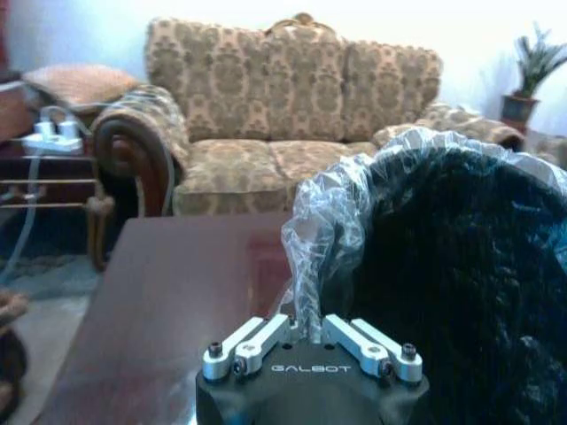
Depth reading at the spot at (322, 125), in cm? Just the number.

201.4

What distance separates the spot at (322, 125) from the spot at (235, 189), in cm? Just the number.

88.4

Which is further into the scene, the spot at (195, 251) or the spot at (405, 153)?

spot at (195, 251)

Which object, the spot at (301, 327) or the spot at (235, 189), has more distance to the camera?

spot at (235, 189)

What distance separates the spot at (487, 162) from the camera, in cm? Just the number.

22.9

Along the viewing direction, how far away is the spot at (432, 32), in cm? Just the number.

236.3

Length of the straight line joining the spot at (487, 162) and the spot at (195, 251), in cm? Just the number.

75.8

